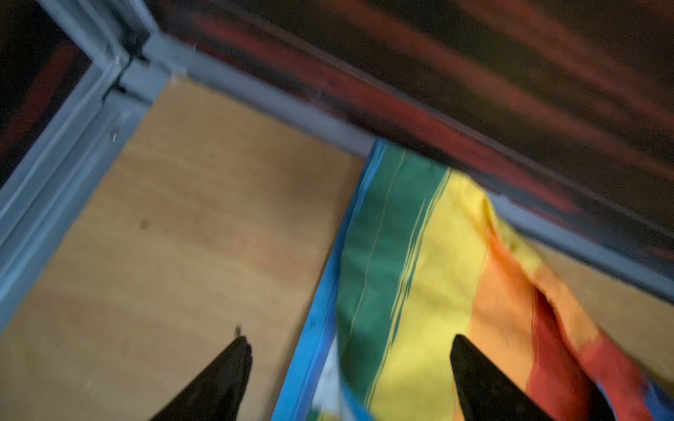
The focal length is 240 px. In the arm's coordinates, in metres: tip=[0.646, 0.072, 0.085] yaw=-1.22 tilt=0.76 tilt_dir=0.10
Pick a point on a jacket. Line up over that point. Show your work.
Jacket: at (419, 273)
Spot straight below the gripper: (316, 316)
Error right in the image: about 0.074 m
Error up in the image: about 0.026 m
Image right, in the arm's axes = (cos(yaw), sin(yaw)) = (cos(-1.22), sin(-1.22)) = (0.344, -0.939)
Image up, in the arm's axes = (-sin(yaw), cos(yaw)) = (0.939, 0.344)
Move = error right * image right + error up * image up = 0.074 * (0.344, -0.939) + 0.026 * (0.939, 0.344) = (0.050, -0.061) m
Target = tip + move = (0.646, 0.072) + (0.050, -0.061) = (0.696, 0.011) m
Length of the move = sqrt(0.050^2 + (-0.061)^2) = 0.079 m
Already lined up (within 0.02 m)? 0.079 >= 0.02, so no
